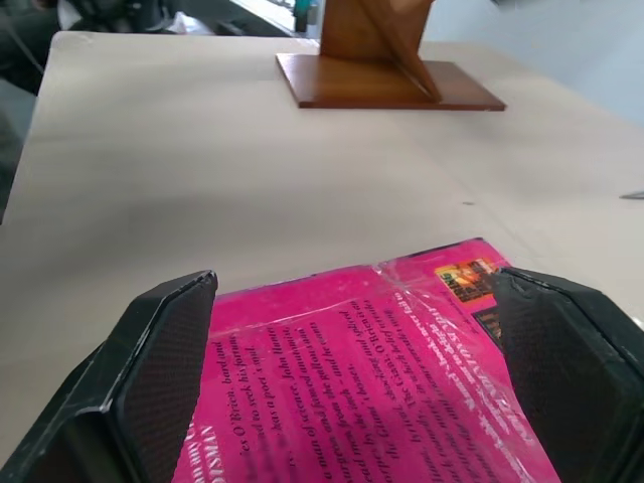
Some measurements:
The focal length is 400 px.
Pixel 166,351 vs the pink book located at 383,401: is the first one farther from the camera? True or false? false
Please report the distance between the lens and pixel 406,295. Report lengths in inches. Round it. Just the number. 9
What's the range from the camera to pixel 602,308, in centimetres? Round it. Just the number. 7
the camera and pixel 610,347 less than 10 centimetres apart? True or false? true
